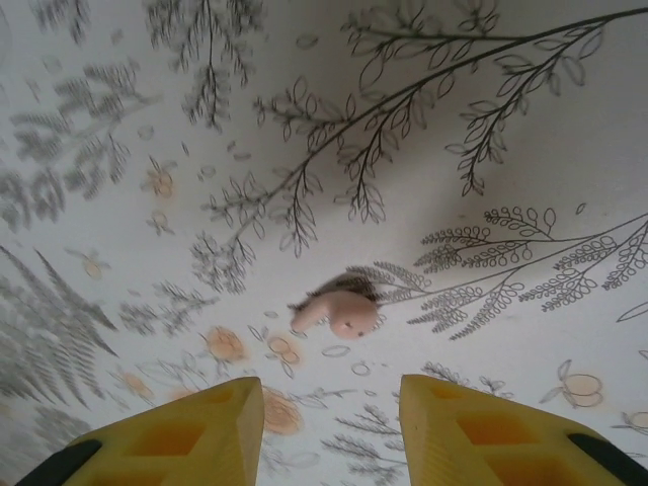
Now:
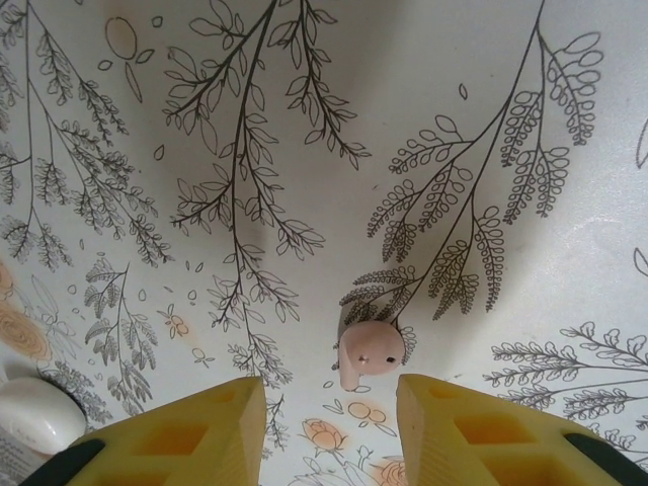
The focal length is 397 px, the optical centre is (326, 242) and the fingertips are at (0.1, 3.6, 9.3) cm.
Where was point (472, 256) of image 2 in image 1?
[476, 302]
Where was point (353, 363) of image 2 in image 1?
[333, 323]
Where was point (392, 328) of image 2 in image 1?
[375, 310]
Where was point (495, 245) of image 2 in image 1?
[498, 306]
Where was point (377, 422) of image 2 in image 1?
[285, 361]
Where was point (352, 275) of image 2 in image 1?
[379, 257]
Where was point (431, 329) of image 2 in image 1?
[399, 327]
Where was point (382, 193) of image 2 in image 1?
[461, 223]
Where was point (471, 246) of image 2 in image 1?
[483, 296]
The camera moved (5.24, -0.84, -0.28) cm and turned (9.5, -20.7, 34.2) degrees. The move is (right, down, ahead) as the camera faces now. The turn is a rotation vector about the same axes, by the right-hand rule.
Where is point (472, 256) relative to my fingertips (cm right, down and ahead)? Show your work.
Same point in image 1: (476, 302)
Lens distortion: small
Without the rotation = (476, 302) rotated by (-9.5, 20.7, -34.2) degrees = (707, 219)
Shift in x = 707 - 472 = 235 px
Pixels from centre = 707 - 326 = 381 px
Depth = (focal length × move right - pixels from centre × move ahead) / shift = (397 × 5.24 - 381 × (-0.28)) / 235 = (2080.28 - (-106.68)) / 235 = 2186.96 / 235 = 9.3 cm
Right of the camera = (x - centre x) × depth / focal length = (472 - 326) × 9.3 / 397 = 3.4 cm
Down from the camera = (y - centre y) × depth / focal length = (256 - 242) × 9.3 / 397 = 0.3 cm
From the fingertips = (right, down, depth) - fingertips = (3.4, 0.3, 9.3) - (0.1, 3.6, 9.3) = (3.3, -3.3, 0.0) cm
Between the fingers? no
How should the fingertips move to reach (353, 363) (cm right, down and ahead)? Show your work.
Same point in image 1: (333, 323)
Lens distortion: small
Without the rotation = (333, 323) rotated by (-9.5, 20.7, -34.2) degrees = (554, 336)
Shift in x = 554 - 353 = 201 px
Pixels from centre = 554 - 326 = 228 px
Depth = (focal length × move right - pixels from centre × move ahead) / shift = (397 × 5.24 - 228 × (-0.28)) / 201 = (2080.28 - (-63.84)) / 201 = 2144.12 / 201 = 10.7 cm
Right of the camera = (x - centre x) × depth / focal length = (353 - 326) × 10.7 / 397 = 0.7 cm
Down from the camera = (y - centre y) × depth / focal length = (363 - 242) × 10.7 / 397 = 3.3 cm
From the fingertips = (right, down, depth) - fingertips = (0.7, 3.3, 10.7) - (0.1, 3.6, 9.3) = (0.6, -0.3, 1.4) cm
Between the fingers? maybe
